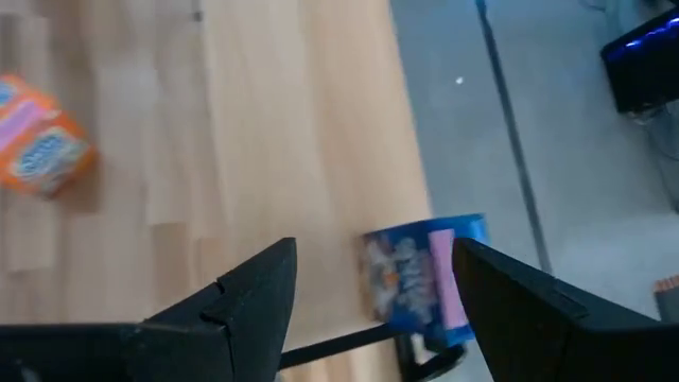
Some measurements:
left/right shift for the orange box at (46, 148) (metres; use signs: + is right) = -0.27
